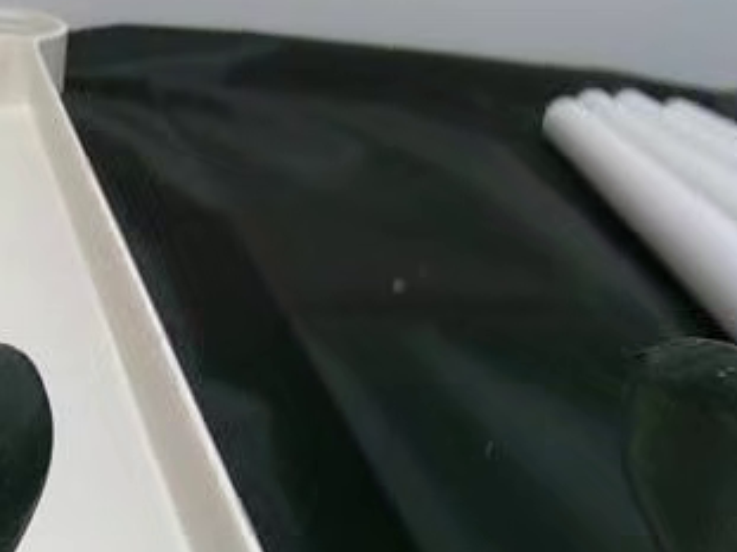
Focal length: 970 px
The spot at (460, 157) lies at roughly 509 mm from the camera.
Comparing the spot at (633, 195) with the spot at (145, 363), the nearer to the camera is the spot at (145, 363).
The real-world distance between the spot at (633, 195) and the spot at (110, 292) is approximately 274 mm.
